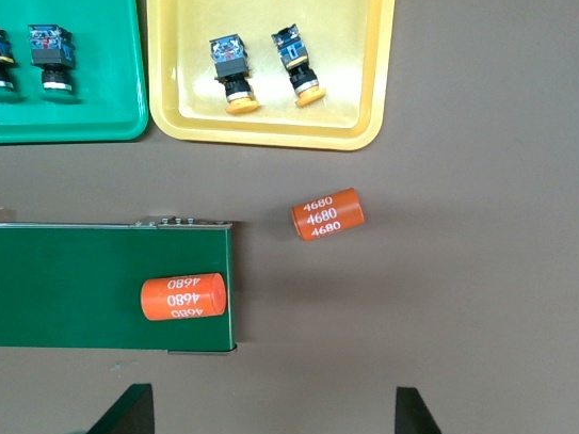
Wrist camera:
Aim at the yellow tray at pixel <343, 23> image vertical direction:
Up.
the green tray at pixel <45, 285> left-right relation to gripper:
Left.
the yellow tray at pixel <343, 23> horizontal offset from tool tip:
5.7 cm to the right.
